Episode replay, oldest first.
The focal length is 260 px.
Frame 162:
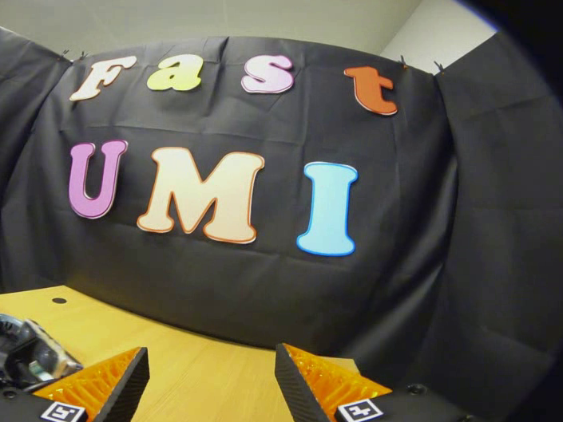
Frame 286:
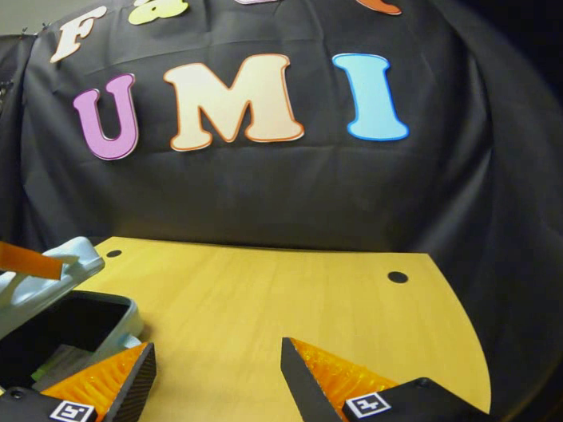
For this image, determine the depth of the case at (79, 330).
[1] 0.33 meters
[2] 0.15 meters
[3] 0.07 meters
[1]
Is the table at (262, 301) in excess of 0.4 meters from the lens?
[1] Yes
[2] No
[1]
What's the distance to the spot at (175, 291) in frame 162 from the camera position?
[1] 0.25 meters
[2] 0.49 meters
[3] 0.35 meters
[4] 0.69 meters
[4]
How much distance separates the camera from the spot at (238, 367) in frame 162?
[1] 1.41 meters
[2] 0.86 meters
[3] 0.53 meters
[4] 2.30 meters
[3]
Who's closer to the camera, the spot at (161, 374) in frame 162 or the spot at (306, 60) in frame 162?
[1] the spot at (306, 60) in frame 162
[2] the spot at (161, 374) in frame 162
[2]
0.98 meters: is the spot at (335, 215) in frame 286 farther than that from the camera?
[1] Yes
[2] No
[2]
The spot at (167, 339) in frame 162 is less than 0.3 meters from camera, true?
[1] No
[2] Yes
[1]
